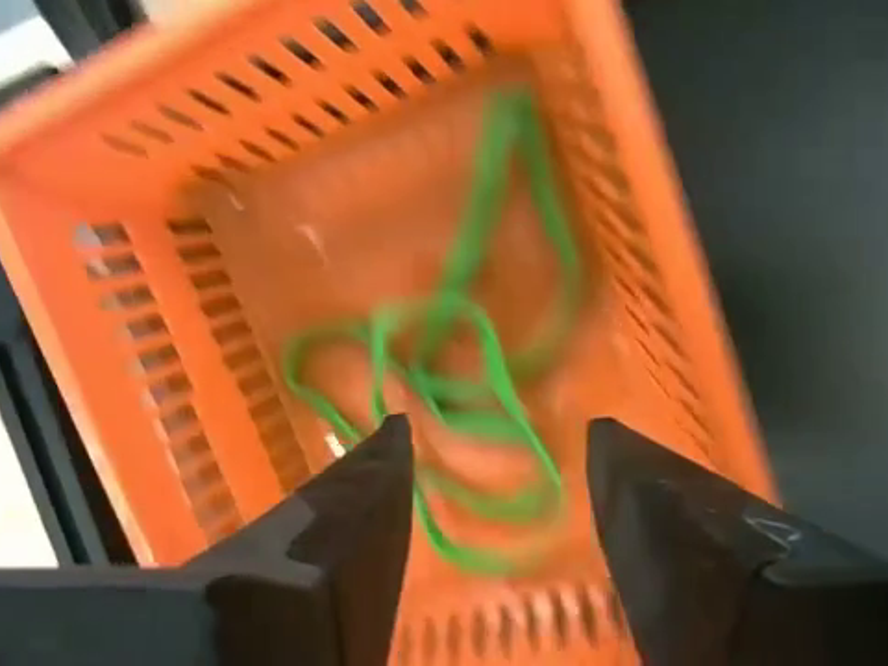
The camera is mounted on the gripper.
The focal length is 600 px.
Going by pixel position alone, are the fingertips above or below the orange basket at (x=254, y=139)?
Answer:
below
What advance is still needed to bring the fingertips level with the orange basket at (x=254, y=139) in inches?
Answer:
2.0
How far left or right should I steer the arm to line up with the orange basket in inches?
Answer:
left: 2.2
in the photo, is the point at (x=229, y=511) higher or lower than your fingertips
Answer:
lower
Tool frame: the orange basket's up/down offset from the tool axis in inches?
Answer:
up: 2.0
